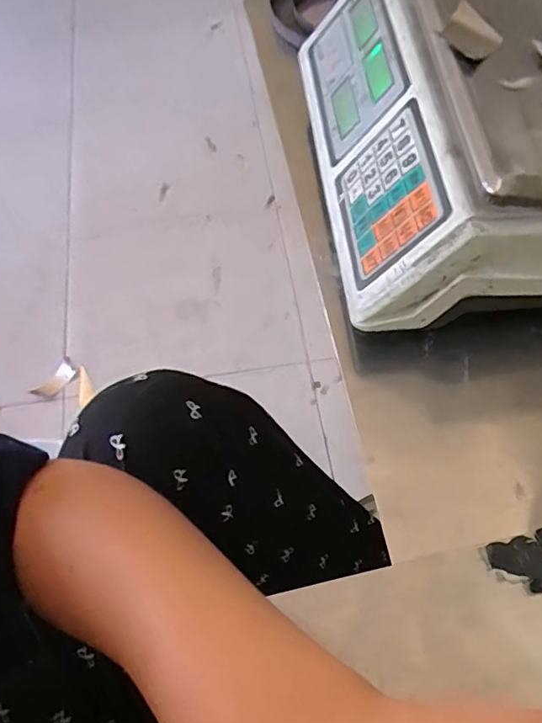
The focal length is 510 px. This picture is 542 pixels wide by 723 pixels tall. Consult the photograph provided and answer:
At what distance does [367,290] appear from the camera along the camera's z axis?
380mm

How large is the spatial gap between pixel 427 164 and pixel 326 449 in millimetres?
878

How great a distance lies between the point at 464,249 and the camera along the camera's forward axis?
0.338 metres

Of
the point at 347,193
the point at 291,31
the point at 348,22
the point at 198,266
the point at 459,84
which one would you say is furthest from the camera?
the point at 198,266

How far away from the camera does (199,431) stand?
1.244 ft

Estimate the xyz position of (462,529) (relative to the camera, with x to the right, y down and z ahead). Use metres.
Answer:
(0.122, 0.107, 0.299)

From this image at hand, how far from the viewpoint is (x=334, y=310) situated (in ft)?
1.429

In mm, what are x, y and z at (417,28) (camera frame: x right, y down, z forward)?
(116, -230, 450)

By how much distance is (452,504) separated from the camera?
314mm

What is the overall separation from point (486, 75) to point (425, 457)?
24.2cm

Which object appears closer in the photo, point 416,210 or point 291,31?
point 416,210

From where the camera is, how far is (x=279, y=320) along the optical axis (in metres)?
1.496

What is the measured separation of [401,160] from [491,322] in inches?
5.00

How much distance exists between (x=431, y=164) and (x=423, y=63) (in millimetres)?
91

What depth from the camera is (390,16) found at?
19.10 inches

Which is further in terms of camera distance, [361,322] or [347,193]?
[347,193]

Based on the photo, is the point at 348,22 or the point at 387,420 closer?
the point at 387,420

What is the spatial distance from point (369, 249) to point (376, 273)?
0.024 metres

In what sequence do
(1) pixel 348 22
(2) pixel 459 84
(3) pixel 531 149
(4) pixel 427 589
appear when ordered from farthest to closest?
(1) pixel 348 22, (2) pixel 459 84, (3) pixel 531 149, (4) pixel 427 589

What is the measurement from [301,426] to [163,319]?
2.065 feet

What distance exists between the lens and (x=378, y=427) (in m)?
0.362

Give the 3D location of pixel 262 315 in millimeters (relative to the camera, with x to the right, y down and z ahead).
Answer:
(-9, -94, 1517)

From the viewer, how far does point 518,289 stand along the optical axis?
35.8 cm
